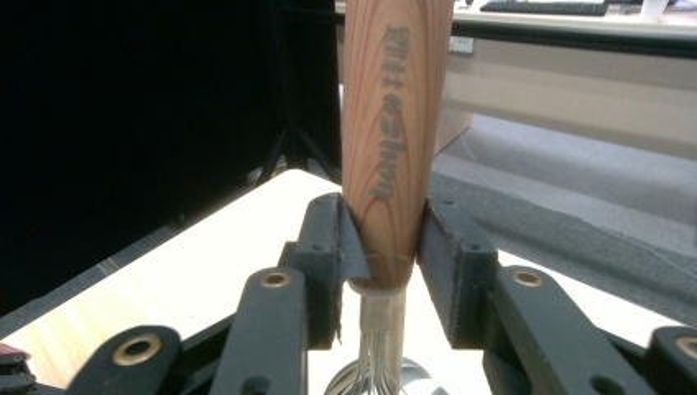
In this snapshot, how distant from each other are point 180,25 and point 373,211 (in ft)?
4.15

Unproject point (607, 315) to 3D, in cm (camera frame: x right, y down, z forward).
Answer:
(30.1, 13.7, 41.1)

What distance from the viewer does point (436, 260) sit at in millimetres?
88

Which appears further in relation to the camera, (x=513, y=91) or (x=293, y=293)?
(x=513, y=91)

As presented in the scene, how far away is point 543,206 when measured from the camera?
1.61m

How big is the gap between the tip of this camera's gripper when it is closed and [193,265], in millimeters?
471

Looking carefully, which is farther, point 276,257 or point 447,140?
point 447,140

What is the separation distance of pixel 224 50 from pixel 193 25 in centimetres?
13.6

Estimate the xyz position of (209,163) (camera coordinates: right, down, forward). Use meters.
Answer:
(-0.540, -0.130, 1.394)

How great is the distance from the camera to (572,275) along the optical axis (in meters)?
1.31

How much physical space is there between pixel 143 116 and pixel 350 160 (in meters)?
1.24

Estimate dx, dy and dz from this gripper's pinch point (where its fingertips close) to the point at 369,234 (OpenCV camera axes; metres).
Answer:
(-0.003, 0.004, -0.012)

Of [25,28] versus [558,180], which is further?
[558,180]

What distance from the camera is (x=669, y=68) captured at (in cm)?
114.5

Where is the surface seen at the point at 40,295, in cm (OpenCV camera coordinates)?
(-98.6, 31.5, 113.7)

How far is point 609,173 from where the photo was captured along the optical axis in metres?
1.77

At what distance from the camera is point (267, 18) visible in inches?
51.14

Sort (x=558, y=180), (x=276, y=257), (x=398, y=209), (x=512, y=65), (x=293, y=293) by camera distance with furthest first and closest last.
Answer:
(x=558, y=180) → (x=512, y=65) → (x=276, y=257) → (x=398, y=209) → (x=293, y=293)

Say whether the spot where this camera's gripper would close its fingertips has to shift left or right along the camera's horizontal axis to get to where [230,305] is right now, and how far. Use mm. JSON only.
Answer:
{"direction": "left", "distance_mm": 157}

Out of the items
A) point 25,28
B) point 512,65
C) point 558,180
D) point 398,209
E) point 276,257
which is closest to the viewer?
point 398,209

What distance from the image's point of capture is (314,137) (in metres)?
1.65

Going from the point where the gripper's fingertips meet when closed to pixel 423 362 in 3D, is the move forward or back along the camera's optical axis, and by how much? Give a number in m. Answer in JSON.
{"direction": "forward", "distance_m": 0.266}

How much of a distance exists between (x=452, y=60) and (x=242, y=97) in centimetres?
92.7

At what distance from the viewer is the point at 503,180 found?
178.9 centimetres

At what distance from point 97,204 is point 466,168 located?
5.326 ft

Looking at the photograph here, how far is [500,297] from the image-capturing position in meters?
0.07

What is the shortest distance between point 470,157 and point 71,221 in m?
1.79
